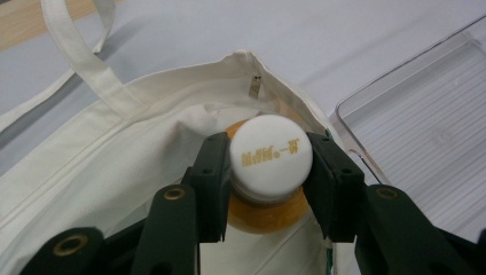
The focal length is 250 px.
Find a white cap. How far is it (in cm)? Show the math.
Position in the image: (271, 148)
Opposite edges: (264, 116), (279, 199)
Size in the image = √((279 − 264)² + (199 − 116)²) = 84 px
Real size ≈ 3.1 cm
Distance = focal length × real size ÷ size in the image = 250 × 3.1 ÷ 84 = 9.2 cm
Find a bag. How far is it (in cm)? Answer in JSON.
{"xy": [85, 182], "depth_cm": 16.2}
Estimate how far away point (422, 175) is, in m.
0.254
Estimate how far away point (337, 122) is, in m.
0.269
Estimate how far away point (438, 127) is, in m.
0.269
